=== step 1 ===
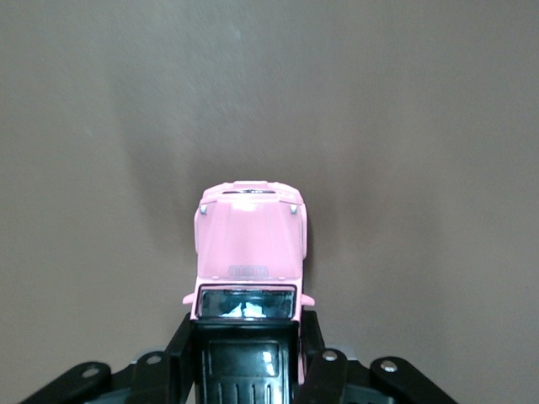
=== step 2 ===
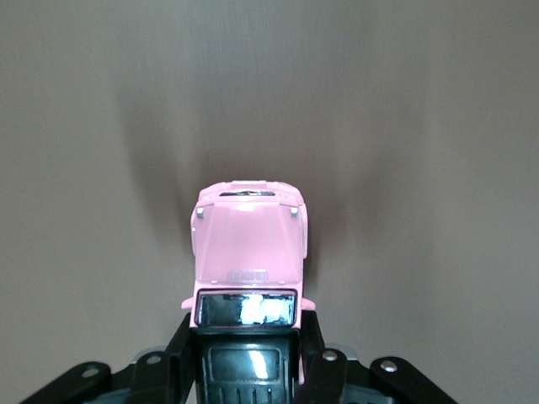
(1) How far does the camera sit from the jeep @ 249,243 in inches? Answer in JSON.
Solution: {"estimate_in": 5.7}
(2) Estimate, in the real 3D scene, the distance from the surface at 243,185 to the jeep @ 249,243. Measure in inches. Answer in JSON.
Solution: {"estimate_in": 1.1}
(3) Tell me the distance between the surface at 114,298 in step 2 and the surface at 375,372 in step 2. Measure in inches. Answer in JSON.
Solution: {"estimate_in": 5.2}
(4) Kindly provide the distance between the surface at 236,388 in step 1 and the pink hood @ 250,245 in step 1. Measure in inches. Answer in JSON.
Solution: {"estimate_in": 2.3}
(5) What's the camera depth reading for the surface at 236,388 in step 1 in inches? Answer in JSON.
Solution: {"estimate_in": 5.2}
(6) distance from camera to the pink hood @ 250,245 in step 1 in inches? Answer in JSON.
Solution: {"estimate_in": 5.5}
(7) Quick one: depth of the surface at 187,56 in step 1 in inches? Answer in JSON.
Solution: {"estimate_in": 6.3}
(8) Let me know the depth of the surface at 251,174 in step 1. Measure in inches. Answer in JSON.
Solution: {"estimate_in": 6.6}
